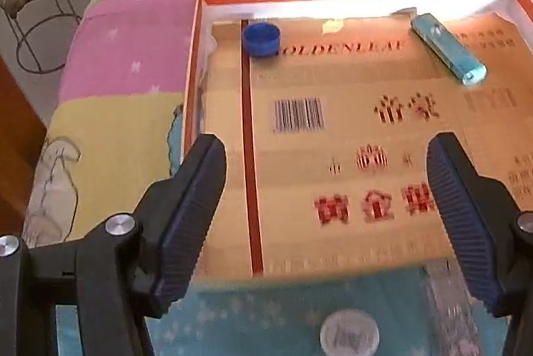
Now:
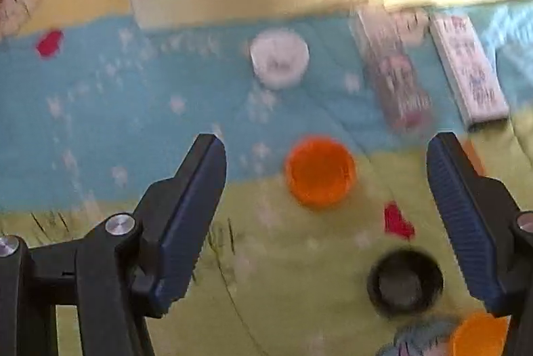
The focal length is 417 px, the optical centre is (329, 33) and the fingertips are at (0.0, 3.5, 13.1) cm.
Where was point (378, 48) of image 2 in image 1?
[449, 327]
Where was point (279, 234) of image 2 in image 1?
out of view
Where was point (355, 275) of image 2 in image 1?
out of view
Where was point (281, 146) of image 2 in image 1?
out of view
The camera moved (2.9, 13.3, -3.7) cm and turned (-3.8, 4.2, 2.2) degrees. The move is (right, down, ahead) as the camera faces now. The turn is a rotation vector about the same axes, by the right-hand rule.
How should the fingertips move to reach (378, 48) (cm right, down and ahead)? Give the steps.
Match in image 1: (449, 327)
Lens distortion: too large to triangulate
Depth by eye: about 22.2 cm
Right of the camera = (x - centre x) * depth / focal length = (378 - 329) * 22.2 / 417 = 2.6 cm
Down from the camera = (y - centre y) * depth / focal length = (48 - 33) * 22.2 / 417 = 0.8 cm
Offset = (right, down, depth) - fingertips = (2.6, 0.8, 22.2) - (0.0, 3.5, 13.1) = (2.6, -2.7, 9.1) cm
Between the fingers? no
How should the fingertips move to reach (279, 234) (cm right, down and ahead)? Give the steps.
Match in image 1: out of view, so can't triangulate
Depth by eye: about 16.4 cm
Right of the camera: about -2.2 cm
Down from the camera: about 8.6 cm
Offset = (right, down, depth) - fingertips = (-2.2, 8.6, 16.4) - (0.0, 3.5, 13.1) = (-2.2, 5.1, 3.3) cm
Between the fingers? no
